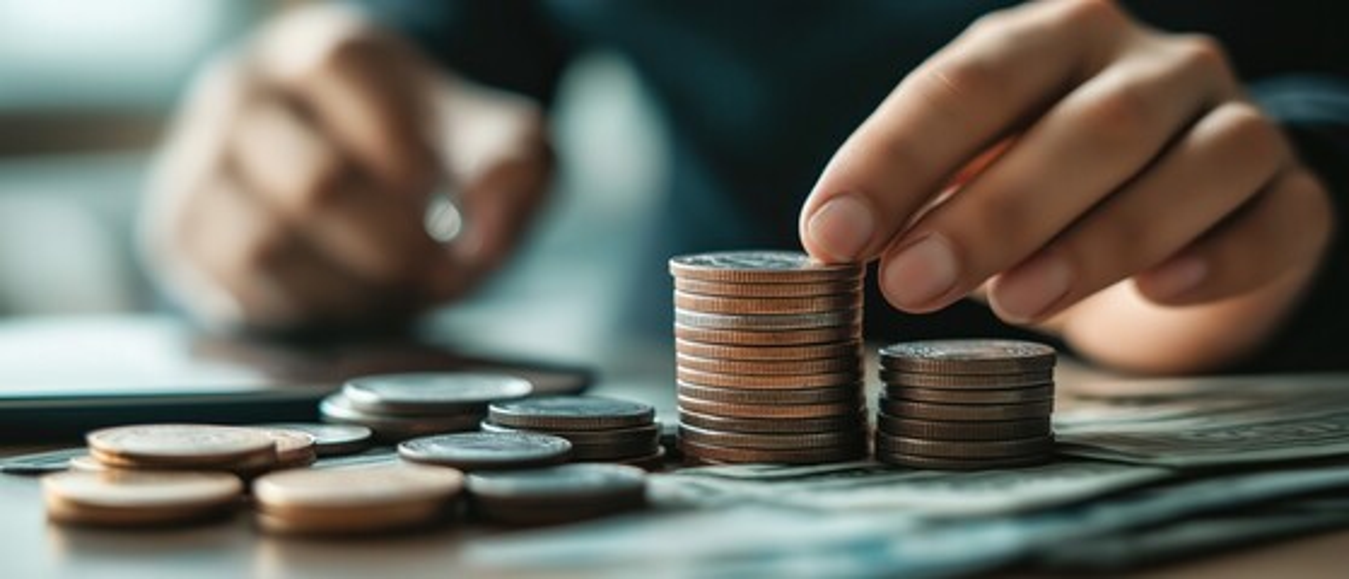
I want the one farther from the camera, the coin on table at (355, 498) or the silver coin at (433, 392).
silver coin
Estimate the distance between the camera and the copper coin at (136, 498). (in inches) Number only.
11.3
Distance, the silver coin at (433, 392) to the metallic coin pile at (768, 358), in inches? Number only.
2.4
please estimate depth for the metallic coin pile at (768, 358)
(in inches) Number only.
12.4
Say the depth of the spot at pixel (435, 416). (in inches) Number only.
13.5
